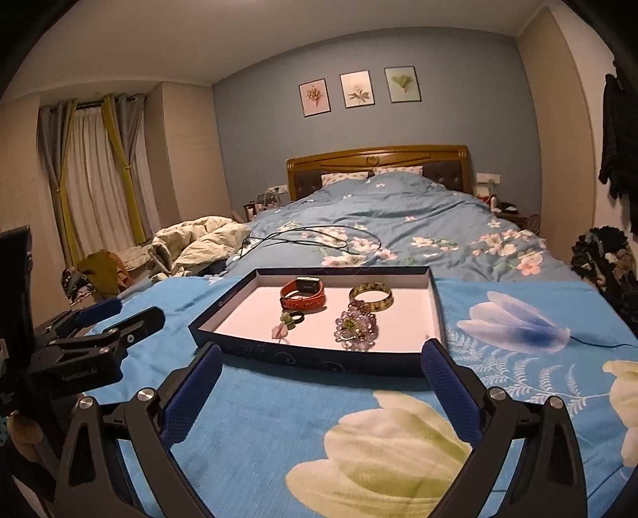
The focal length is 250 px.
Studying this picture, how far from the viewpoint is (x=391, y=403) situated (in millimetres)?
182

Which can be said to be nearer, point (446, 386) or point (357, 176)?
point (446, 386)

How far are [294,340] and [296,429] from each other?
0.122 metres

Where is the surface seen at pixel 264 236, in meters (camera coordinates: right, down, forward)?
(-0.283, -0.203, 1.206)

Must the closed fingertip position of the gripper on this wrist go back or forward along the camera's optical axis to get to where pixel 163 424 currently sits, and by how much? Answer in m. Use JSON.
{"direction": "back", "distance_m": 0.073}

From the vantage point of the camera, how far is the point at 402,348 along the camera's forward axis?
24.2 cm

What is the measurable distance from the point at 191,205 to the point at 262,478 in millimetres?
2780

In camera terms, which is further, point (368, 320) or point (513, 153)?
point (513, 153)

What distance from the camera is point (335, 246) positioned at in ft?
2.564

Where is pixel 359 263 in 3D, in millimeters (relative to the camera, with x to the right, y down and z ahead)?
(114, -38, 710)

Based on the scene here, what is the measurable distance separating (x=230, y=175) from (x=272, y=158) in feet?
2.174

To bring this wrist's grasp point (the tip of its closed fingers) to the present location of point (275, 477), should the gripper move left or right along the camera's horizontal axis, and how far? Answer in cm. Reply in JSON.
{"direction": "left", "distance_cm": 3.4}

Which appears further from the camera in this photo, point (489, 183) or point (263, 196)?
point (263, 196)

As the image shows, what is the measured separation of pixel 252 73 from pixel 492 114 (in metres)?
2.621

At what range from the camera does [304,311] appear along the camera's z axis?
336 mm

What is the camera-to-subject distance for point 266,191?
268.6 cm

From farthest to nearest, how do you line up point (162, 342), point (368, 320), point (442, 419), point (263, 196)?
point (263, 196) > point (162, 342) > point (368, 320) > point (442, 419)

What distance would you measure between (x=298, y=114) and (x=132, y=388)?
2.687m

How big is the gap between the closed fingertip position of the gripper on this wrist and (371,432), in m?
0.099

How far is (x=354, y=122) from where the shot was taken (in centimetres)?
202.8

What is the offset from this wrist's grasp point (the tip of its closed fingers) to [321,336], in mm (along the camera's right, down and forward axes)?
(0, 34, 154)

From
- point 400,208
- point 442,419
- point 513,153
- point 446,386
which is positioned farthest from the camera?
point 513,153

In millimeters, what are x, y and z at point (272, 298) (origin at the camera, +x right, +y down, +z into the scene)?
(-78, 36, 387)

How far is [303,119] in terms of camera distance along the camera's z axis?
2.178 metres

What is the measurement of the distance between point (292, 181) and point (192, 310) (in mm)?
2315

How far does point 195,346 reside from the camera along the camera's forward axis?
290mm

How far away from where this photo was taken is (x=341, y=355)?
21.4 centimetres
